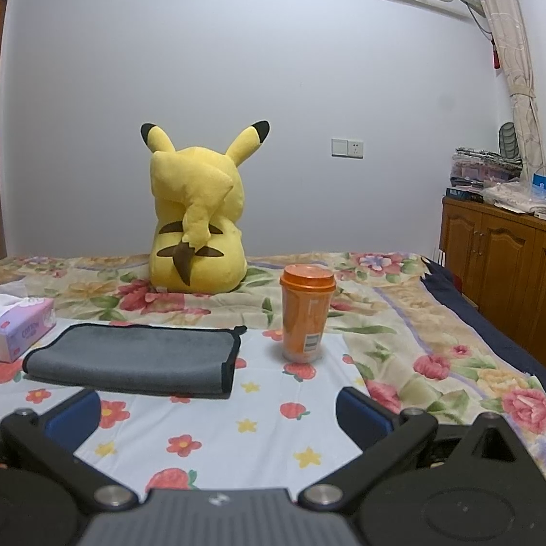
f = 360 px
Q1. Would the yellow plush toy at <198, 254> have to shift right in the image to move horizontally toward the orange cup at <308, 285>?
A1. Yes.

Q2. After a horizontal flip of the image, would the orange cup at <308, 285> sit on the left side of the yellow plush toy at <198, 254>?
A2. Yes.

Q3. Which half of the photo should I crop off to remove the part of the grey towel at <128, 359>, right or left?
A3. Left.

